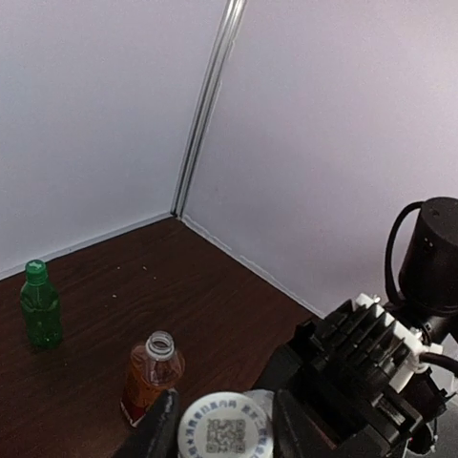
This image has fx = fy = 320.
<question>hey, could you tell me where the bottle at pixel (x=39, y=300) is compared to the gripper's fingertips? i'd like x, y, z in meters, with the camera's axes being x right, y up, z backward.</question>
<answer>[-0.260, -0.033, -0.304]</answer>
